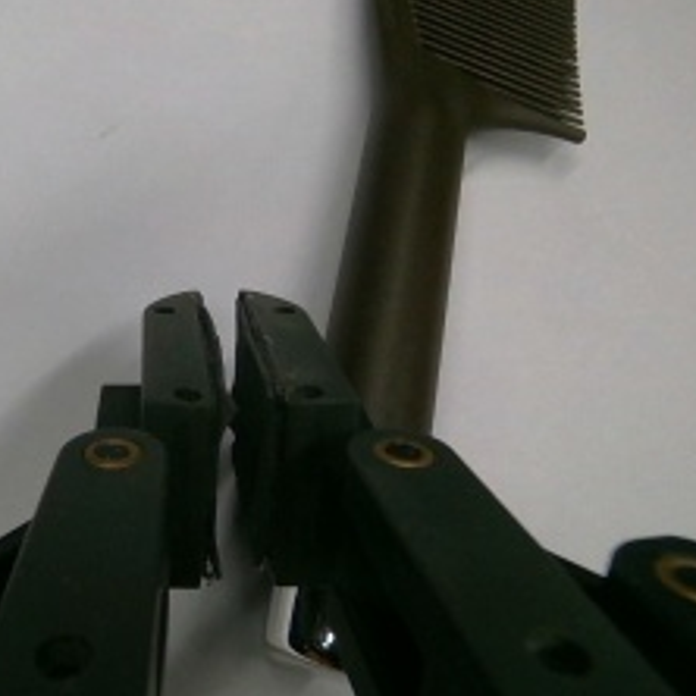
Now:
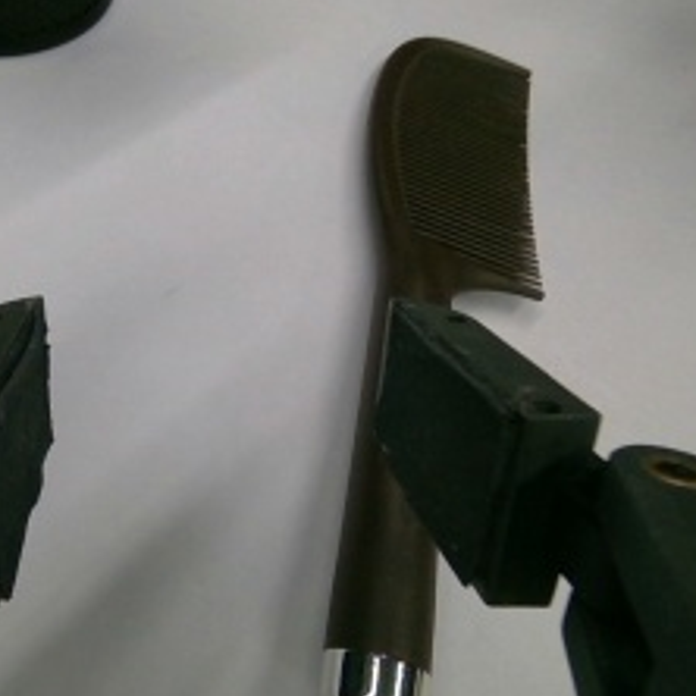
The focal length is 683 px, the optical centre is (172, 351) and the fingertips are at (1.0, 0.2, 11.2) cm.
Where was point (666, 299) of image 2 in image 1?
out of view
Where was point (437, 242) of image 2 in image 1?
[452, 67]
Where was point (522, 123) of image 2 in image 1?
out of view
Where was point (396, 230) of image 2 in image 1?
[398, 48]
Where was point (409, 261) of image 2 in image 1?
[413, 88]
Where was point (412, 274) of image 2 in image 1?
[417, 105]
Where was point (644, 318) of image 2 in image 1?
out of view
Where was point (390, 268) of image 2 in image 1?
[392, 99]
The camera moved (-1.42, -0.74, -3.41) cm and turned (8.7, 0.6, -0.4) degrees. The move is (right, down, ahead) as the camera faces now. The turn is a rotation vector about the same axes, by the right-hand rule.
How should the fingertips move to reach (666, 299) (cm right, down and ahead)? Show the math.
Same point in image 1: out of view, so can't triangulate
Depth by eye ~ 19.3 cm
Right of the camera = (x - centre x) * depth / focal length = (666 - 172) * 19.3 / 683 = 14.0 cm
Down from the camera = (y - centre y) * depth / focal length = (299 - 351) * 19.3 / 683 = -1.5 cm
Offset = (right, down, depth) - fingertips = (14.0, -1.5, 19.3) - (1.0, 0.2, 11.2) = (13.0, -1.7, 8.1) cm
Would closing now pinch that exact spot? no
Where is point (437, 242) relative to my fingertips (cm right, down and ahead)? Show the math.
Same point in image 1: (452, 67)
Lens distortion: small
Corrected for the turn = (452, 67) rotated by (-8.7, -0.6, 0.4) degrees = (432, 185)
Shift in y = 185 - 242 = -57 px
Pixels from centre = 185 - 351 = -166 px
Depth = (focal length * move down - pixels from centre * move ahead) / shift = (683 * (-0.74) - (-166) * (-3.41)) / (-57) = (-505.42 - 566.06) / (-57) = -1071.48 / (-57) = 18.8 cm
Right of the camera = (x - centre x) * depth / focal length = (437 - 172) * 18.8 / 683 = 7.3 cm
Down from the camera = (y - centre y) * depth / focal length = (242 - 351) * 18.8 / 683 = -3.0 cm
Offset = (right, down, depth) - fingertips = (7.3, -3.0, 18.8) - (1.0, 0.2, 11.2) = (6.3, -3.2, 7.6) cm
Would closing now pinch that exact spot? no
